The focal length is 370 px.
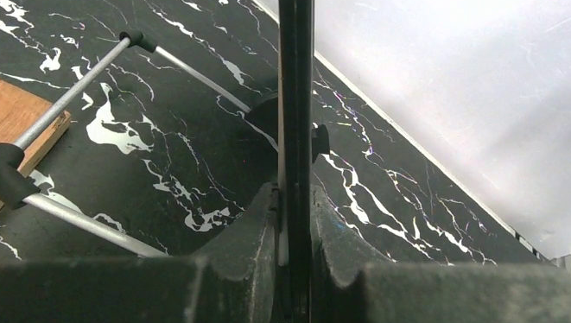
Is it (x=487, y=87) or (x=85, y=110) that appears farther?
(x=487, y=87)

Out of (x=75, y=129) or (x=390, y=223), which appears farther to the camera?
(x=390, y=223)

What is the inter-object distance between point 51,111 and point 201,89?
0.434ft

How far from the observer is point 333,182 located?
31.5 centimetres

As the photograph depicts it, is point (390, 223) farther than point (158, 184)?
Yes

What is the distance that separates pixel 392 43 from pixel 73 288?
432 millimetres

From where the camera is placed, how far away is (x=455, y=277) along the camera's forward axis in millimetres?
32

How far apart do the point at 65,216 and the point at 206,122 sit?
5.47 inches

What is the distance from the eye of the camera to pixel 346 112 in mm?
382

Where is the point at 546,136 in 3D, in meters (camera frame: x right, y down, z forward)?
(0.286, -0.027, 0.394)

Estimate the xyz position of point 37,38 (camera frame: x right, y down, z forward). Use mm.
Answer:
(-163, -81, 246)

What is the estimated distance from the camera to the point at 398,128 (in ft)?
1.37

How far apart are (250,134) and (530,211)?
0.38 meters

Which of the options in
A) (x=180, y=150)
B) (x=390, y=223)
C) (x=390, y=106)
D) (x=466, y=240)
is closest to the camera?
(x=180, y=150)

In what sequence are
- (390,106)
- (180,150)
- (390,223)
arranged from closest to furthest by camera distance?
(180,150) → (390,223) → (390,106)

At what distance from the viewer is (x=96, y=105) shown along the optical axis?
0.24 meters

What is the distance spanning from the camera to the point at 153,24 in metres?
0.31

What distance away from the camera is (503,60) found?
371mm

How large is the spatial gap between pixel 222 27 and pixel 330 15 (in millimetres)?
143

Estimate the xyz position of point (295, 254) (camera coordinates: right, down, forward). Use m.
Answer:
(0.003, 0.024, 0.096)

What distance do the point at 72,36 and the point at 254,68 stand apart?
5.75 inches

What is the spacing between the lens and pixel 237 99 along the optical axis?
1.004 feet

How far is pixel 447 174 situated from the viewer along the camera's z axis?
1.374 ft
